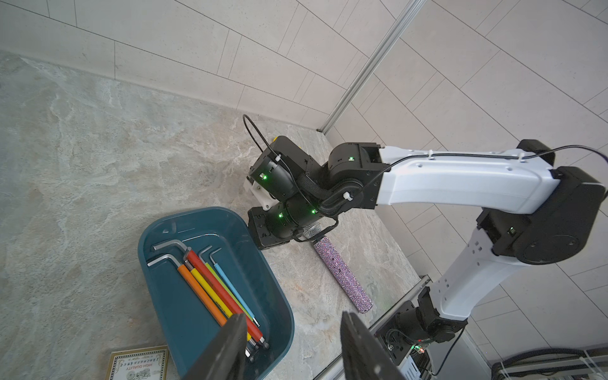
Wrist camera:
To reach the small card @ [134, 364], the hand has to go left.
In the pointing direction, the distance still to close between the jaws and the small card @ [134, 364] is 7 cm.
Looking through the wrist camera, the vertical separation between the gripper's forward line and the small card @ [134, 364] is 18 cm down.
